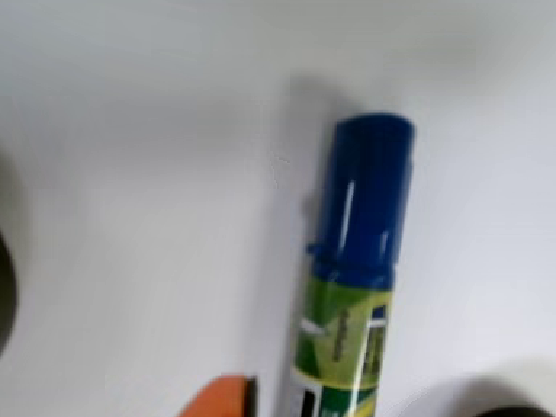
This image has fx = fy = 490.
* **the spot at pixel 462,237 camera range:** 119 mm
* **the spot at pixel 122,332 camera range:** 113 mm
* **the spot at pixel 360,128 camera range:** 101 mm
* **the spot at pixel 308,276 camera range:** 116 mm
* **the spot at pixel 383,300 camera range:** 101 mm
